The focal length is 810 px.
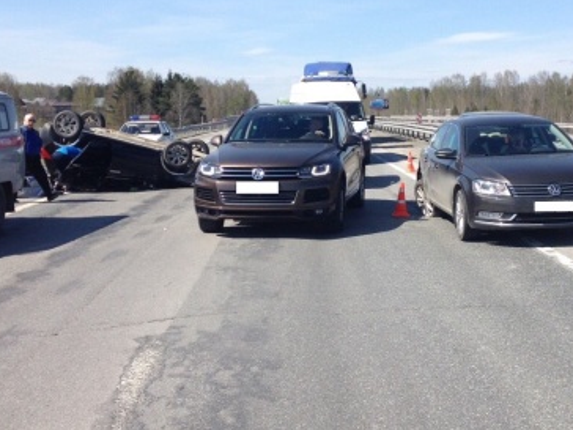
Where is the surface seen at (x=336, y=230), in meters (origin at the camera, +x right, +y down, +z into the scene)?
(0.70, 0.22, 11.32)

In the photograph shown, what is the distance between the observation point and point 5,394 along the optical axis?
510cm

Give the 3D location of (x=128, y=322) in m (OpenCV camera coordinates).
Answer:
(-1.27, 0.86, 6.74)

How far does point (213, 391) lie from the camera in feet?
16.4

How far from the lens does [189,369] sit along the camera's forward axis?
543cm

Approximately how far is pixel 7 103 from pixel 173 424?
994 cm

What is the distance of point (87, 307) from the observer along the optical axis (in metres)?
7.30

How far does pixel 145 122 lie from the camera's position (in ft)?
115

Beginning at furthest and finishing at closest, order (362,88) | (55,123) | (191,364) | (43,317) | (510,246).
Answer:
(362,88) → (55,123) → (510,246) → (43,317) → (191,364)

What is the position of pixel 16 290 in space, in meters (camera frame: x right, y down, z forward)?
(-2.61, 0.73, 8.15)

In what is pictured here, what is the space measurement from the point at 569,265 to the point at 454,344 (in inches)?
125

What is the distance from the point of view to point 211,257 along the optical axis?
958 cm

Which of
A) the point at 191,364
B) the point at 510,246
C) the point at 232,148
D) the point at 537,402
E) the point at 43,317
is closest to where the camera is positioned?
the point at 537,402

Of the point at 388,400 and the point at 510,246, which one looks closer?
the point at 388,400

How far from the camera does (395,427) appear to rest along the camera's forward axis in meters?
4.29

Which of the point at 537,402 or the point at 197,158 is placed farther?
the point at 197,158

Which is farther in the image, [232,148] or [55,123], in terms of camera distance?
[55,123]

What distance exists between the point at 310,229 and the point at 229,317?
5.12m

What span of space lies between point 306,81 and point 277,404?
26.7 meters

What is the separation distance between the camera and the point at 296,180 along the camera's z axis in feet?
34.4

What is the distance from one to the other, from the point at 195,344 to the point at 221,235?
5342 mm

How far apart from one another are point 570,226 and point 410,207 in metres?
5.06

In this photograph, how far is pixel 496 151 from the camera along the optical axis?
35.2 ft
